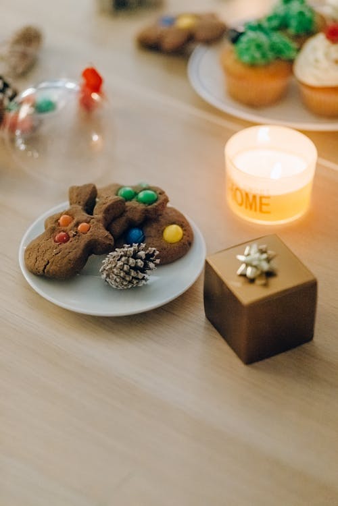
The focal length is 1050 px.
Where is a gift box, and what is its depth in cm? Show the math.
Position in the image: (259, 298)
Opposite edges: (235, 245), (286, 349)
Apparent span = sqrt((286 - 235)^2 + (349 - 245)^2) = 116 px
Physical span: about 9.1 cm
Distance = focal length * physical span / apparent span = 1050 * 9.1 / 116 = 82.4 cm
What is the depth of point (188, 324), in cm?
87.7
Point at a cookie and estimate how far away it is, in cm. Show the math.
Position in the image: (73, 234)
Opposite edges: (35, 273), (113, 195)
Apparent span = sqrt((113 - 35)^2 + (273 - 195)^2) = 110 px
Physical span: about 9.4 cm
Distance = focal length * physical span / apparent span = 1050 * 9.4 / 110 = 89.7 cm
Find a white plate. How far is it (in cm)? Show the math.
Position in the image: (105, 295)
Opposite edges: (24, 276), (195, 280)
Apparent span = sqrt((195 - 24)^2 + (280 - 276)^2) = 171 px
Physical span: about 14.3 cm
Distance = focal length * physical span / apparent span = 1050 * 14.3 / 171 = 87.8 cm
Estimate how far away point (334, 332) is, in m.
0.86
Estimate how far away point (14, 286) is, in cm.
91.1
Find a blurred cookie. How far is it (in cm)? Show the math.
Position in the image: (181, 32)
Opposite edges: (136, 39), (225, 25)
Apparent span = sqrt((225 - 136)^2 + (39 - 25)^2) = 90 px
Physical span: about 10.2 cm
Distance = focal length * physical span / apparent span = 1050 * 10.2 / 90 = 119.0 cm
